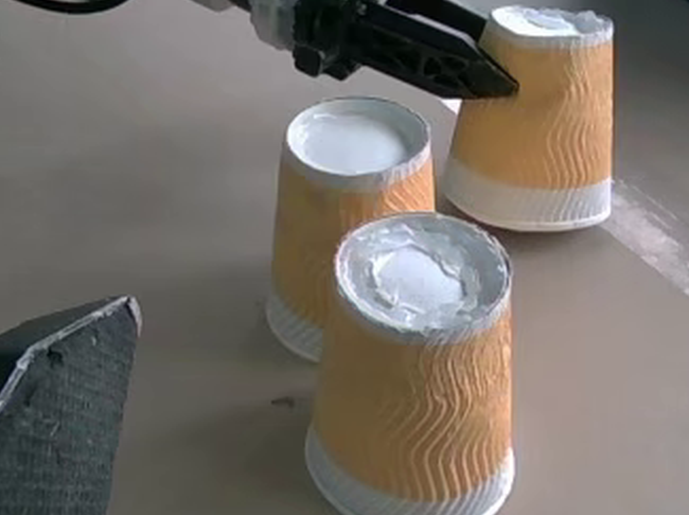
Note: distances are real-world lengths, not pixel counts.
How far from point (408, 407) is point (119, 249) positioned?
0.184m

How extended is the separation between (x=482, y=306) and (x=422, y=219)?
0.039 meters

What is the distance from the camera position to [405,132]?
0.296 m

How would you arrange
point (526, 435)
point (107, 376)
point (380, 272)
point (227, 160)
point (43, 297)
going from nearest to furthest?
point (107, 376) < point (380, 272) < point (526, 435) < point (43, 297) < point (227, 160)

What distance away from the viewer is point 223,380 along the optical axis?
317mm

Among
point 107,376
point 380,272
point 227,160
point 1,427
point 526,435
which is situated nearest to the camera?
point 1,427

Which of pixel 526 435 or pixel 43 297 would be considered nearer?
pixel 526 435

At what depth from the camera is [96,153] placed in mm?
429

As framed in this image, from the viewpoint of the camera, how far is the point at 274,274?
0.331 metres

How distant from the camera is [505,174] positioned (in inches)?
14.50

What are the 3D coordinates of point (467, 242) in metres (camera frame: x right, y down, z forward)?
(0.037, -0.005, 0.251)

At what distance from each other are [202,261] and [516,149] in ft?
0.476

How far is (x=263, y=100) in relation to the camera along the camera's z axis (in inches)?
18.32

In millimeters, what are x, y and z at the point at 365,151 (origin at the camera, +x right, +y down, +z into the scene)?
(7, -37, 290)

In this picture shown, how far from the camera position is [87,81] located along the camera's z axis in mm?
484

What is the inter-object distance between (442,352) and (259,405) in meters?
0.099

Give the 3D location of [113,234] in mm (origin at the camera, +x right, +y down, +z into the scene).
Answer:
(-105, -11, 382)

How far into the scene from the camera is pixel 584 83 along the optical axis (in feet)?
1.136

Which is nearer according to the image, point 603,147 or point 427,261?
point 427,261

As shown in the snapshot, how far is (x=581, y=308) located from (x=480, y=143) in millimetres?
86

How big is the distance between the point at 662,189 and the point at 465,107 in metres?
0.109

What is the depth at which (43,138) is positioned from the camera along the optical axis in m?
0.440

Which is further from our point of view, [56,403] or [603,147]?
[603,147]
